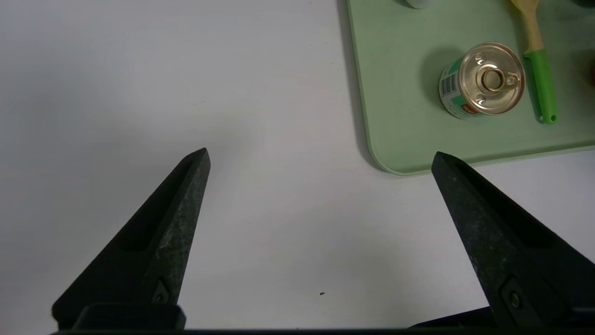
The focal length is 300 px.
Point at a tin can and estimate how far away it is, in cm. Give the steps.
Pixel: (482, 80)
Edges: (462, 56), (504, 112)
Size in the image = sqrt((504 - 462)^2 + (112 - 56)^2) = 70 px
Physical size ≈ 6.4 cm
Distance = focal length * physical size / size in the image = 300 * 6.4 / 70 = 27.4 cm
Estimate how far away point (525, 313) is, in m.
0.073
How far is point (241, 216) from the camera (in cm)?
26.6
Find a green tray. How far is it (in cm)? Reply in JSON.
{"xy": [410, 41], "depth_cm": 29.6}
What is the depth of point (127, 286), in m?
0.065
